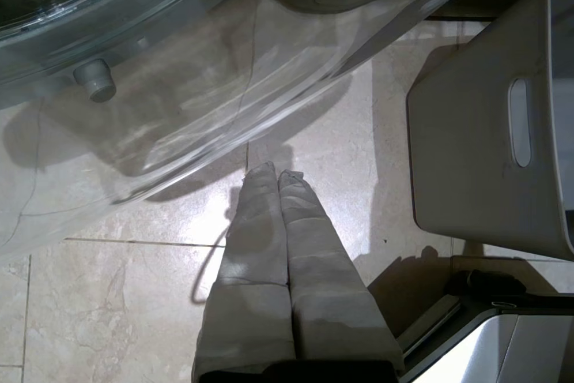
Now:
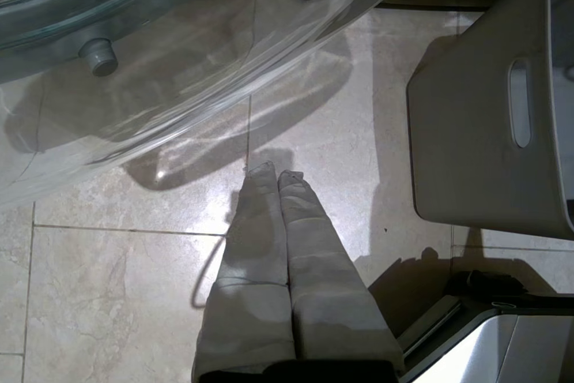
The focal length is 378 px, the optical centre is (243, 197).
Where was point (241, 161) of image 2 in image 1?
[240, 172]
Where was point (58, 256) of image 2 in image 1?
[57, 267]
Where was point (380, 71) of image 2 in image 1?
[379, 81]
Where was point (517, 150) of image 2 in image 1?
[518, 168]
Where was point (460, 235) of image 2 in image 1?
[460, 245]
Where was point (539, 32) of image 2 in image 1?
[540, 53]
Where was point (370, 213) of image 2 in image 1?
[370, 224]
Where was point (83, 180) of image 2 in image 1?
[82, 191]
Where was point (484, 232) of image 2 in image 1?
[484, 243]
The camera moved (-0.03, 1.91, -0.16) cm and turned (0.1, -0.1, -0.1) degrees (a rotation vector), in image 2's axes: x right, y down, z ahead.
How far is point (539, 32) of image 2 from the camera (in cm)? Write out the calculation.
In image 1: (540, 53)
Lens distortion: small
With the camera's turn undone = (540, 53) rotated by (-0.1, 0.1, 0.1) degrees = (541, 54)
Disparity in y = 54 - 32 = 22 px
Pixels from centre = 54 - 197 = -143 px
Depth = (focal length * move down - pixels from centre * move ahead) / disparity = (378 * 1.91 - (-143) * (-0.16)) / 22 = (721.98 - 22.88) / 22 = 699.1 / 22 = 31.8 cm
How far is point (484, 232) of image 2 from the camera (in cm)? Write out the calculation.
In image 1: (484, 243)
Lens distortion: small
With the camera's turn undone = (484, 243) rotated by (-0.1, 0.1, 0.1) degrees = (485, 244)
Disparity in y = 244 - 232 = 12 px
Pixels from centre = 244 - 197 = 47 px
Depth = (focal length * move down - pixels from centre * move ahead) / disparity = (378 * 1.91 - 47 * (-0.16)) / 12 = (721.98 - (-7.52)) / 12 = 729.5 / 12 = 60.8 cm
